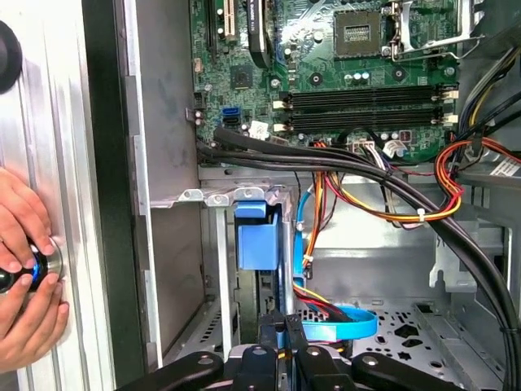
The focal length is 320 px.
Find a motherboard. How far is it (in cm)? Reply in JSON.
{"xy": [291, 72], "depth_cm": 30.6}
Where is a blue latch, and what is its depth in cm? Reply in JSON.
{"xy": [257, 239], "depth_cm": 18.4}
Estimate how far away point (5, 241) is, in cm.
32.9
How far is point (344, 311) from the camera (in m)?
0.22
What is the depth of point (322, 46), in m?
0.30
